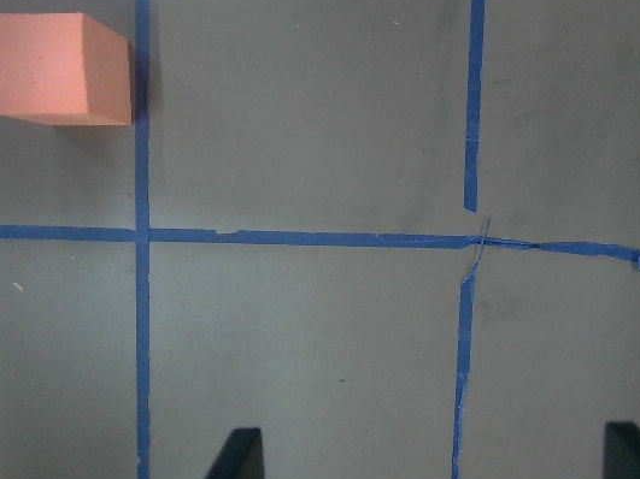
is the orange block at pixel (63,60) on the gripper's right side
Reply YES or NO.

NO.

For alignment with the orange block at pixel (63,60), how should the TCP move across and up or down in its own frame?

Left by 21.6 cm, then up by 14.5 cm.

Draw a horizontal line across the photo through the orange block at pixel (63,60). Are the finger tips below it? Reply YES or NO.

YES.

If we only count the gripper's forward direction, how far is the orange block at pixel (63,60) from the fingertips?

About 20.6 cm.

